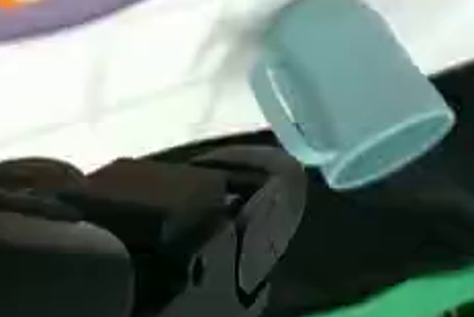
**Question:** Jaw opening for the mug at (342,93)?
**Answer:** I'd estimate 8.7 centimeters.

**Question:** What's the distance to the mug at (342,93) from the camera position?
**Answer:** I'd estimate 43.8 centimeters.

